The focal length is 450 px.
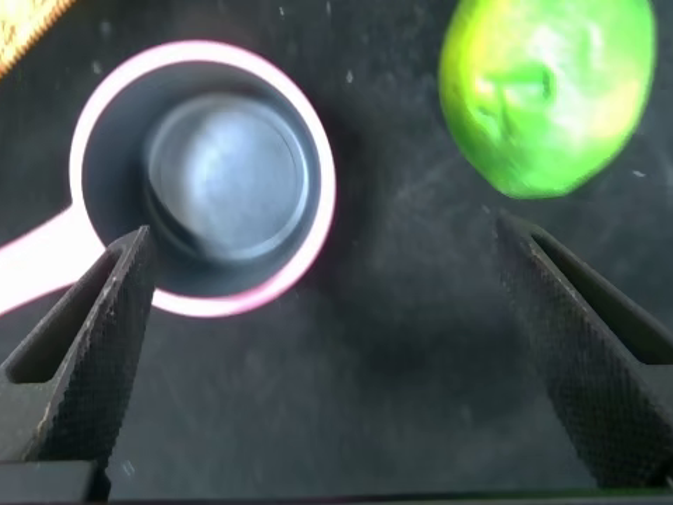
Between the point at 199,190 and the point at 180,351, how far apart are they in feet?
0.25

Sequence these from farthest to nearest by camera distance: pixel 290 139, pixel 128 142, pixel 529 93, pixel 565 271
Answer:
pixel 290 139
pixel 128 142
pixel 529 93
pixel 565 271

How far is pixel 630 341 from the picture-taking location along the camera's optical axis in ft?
0.29

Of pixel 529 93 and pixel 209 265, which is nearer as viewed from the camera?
pixel 529 93

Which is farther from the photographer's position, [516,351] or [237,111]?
[516,351]

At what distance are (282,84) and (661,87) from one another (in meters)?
0.17

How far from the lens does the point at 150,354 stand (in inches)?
8.10

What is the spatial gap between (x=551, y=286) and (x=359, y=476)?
6.60 inches

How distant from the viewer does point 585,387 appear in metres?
0.09

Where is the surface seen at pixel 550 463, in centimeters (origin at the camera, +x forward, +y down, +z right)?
(23.5, 10.4, 10.4)

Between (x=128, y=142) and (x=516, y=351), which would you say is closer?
(x=128, y=142)

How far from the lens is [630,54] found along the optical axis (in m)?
0.14

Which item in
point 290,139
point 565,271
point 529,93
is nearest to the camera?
point 565,271

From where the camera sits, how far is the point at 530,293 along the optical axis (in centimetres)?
10.7

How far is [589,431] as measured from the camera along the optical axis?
0.09m

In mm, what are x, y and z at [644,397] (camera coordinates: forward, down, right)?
(74, 22, 47)

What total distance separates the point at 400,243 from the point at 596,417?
129mm

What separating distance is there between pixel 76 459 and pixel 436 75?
0.19 metres

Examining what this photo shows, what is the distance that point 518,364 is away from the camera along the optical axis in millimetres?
223

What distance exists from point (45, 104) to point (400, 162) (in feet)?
0.51

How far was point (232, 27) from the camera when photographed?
0.18m

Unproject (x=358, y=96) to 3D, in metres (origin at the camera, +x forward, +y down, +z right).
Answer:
(0.195, -0.067, 0.009)

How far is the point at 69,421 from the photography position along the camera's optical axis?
70 mm
